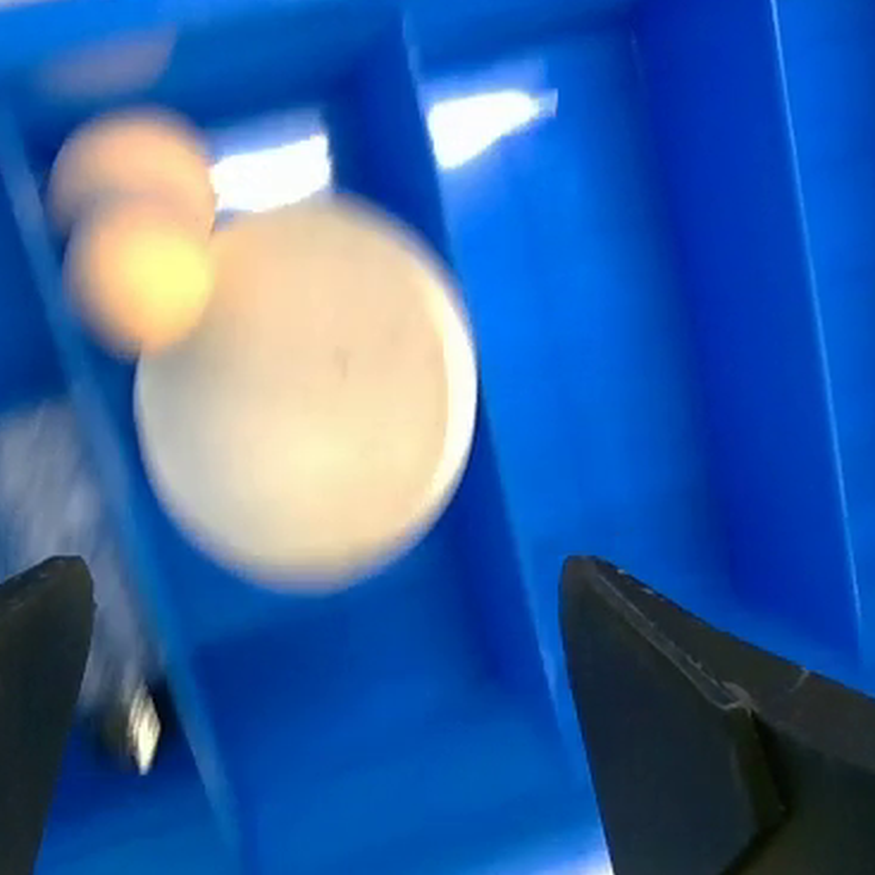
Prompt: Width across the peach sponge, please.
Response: 3.0 cm.

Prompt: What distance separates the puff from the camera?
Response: 21.0 cm.

